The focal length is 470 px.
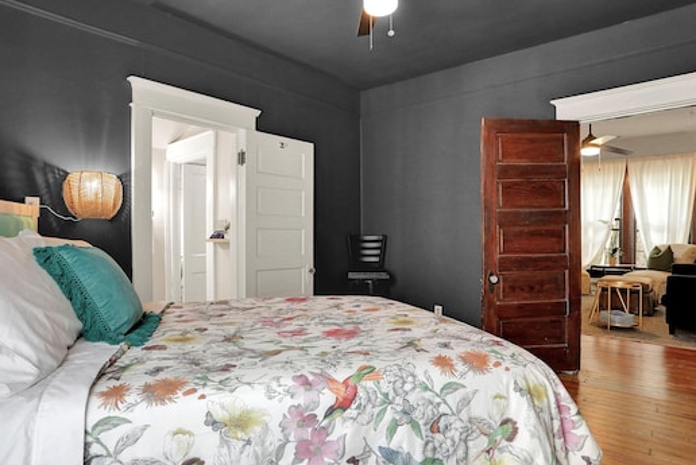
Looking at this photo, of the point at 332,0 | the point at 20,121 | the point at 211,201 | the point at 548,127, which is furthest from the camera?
the point at 211,201

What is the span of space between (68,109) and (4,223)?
39.4 inches

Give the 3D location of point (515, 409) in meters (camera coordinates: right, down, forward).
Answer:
(0.50, 0.53, 1.44)

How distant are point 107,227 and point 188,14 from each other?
166 centimetres

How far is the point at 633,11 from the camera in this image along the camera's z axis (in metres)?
3.60

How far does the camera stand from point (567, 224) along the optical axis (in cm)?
393

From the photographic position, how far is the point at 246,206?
400cm

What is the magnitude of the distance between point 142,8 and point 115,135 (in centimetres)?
95

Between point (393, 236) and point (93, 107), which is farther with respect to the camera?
point (393, 236)

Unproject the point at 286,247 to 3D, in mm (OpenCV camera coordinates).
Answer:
(-570, 137, 4341)

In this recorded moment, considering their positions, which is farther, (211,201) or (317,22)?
(211,201)

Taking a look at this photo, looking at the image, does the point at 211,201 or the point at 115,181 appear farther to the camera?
the point at 211,201

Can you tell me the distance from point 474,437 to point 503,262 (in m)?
2.59

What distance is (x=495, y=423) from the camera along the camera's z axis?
142 cm

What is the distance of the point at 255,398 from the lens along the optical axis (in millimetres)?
1176

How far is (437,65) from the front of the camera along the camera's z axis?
15.2ft

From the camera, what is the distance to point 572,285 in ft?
13.0

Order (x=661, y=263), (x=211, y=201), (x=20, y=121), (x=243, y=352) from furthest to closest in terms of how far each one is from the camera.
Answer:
(x=661, y=263)
(x=211, y=201)
(x=20, y=121)
(x=243, y=352)

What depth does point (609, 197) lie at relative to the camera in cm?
932

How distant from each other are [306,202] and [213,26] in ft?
5.68

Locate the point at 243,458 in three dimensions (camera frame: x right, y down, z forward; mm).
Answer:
(-255, 551, 1135)

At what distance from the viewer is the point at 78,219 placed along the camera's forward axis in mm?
2816

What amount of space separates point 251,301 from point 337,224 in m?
2.58
